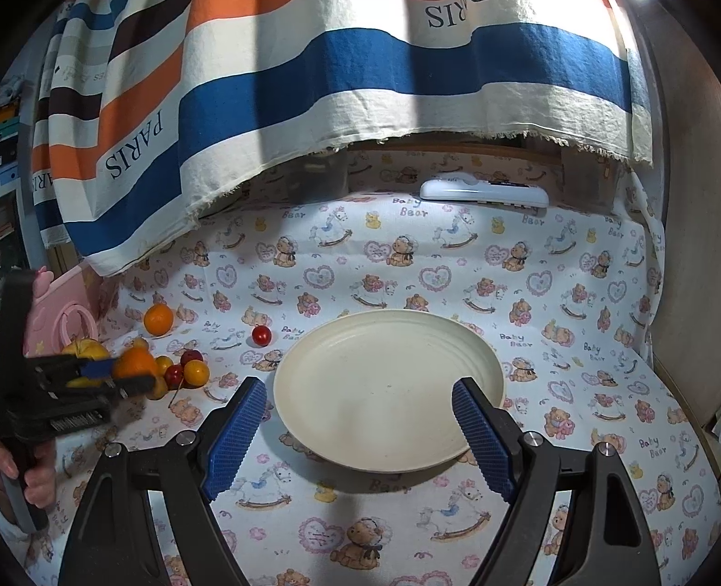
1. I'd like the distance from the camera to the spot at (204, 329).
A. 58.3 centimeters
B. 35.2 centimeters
B
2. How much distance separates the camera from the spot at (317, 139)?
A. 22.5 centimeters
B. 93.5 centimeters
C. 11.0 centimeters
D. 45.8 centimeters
A
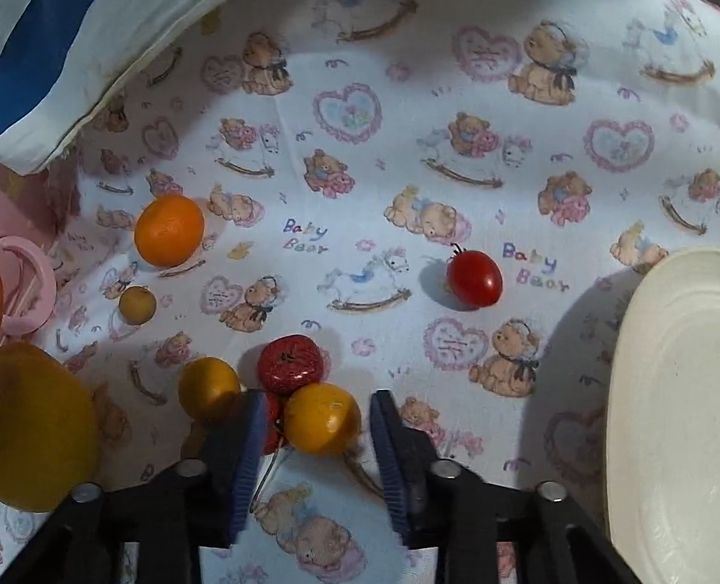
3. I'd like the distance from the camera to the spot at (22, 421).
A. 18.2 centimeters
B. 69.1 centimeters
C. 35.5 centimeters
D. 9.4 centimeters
D
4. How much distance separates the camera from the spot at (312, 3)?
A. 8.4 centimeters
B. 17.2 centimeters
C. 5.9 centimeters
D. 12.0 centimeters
D
